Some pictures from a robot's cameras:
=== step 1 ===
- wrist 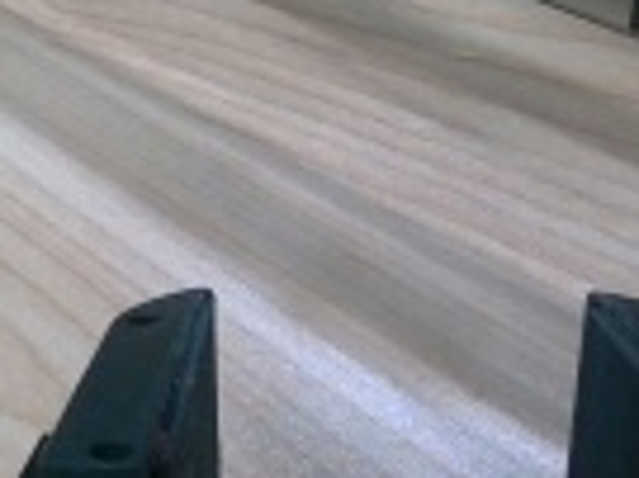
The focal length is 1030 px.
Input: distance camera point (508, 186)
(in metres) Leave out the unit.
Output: 0.138
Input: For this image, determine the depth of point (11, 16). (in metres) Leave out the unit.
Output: 0.174
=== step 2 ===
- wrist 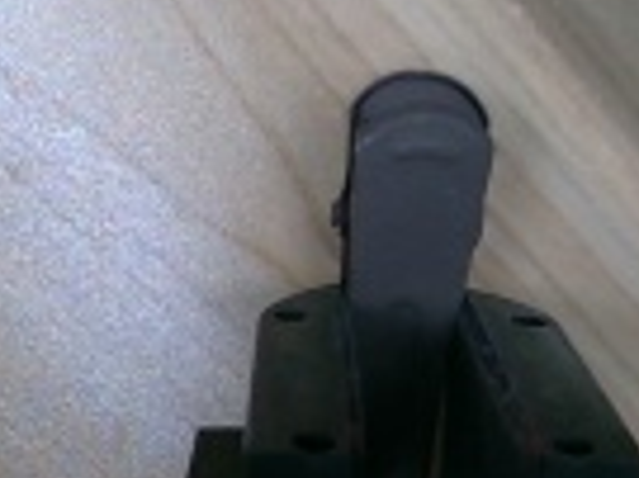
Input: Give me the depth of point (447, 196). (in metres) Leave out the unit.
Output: 0.085
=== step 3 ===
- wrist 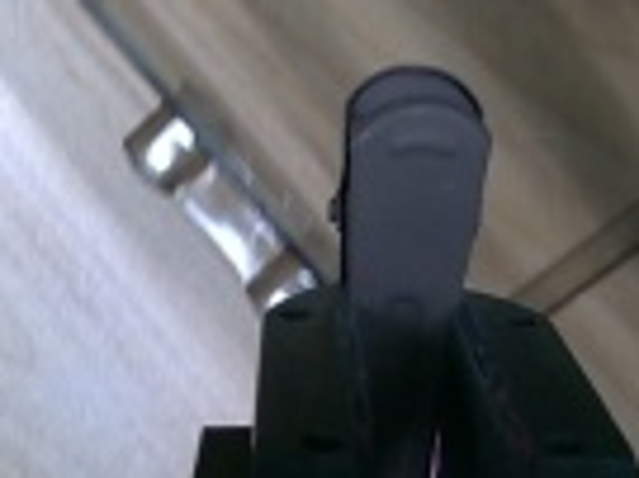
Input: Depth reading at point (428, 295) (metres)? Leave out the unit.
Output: 0.094
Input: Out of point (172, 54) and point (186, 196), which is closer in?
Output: point (186, 196)
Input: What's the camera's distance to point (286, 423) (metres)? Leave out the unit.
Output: 0.079
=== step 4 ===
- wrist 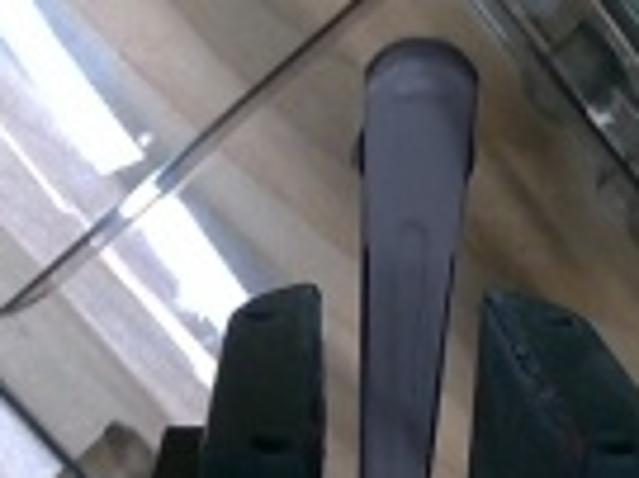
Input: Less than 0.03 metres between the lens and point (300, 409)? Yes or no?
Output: No.
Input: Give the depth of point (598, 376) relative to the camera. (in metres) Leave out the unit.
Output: 0.085
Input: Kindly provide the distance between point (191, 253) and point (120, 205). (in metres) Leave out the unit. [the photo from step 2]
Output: 0.009
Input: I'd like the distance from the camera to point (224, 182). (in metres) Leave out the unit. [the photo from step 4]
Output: 0.164
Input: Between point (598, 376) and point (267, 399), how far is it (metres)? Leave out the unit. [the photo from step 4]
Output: 0.028
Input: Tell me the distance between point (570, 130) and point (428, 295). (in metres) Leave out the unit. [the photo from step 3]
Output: 0.096
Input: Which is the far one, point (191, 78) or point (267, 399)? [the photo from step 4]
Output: point (191, 78)
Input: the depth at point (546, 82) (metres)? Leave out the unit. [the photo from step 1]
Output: 0.150
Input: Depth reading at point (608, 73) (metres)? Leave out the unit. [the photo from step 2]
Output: 0.101
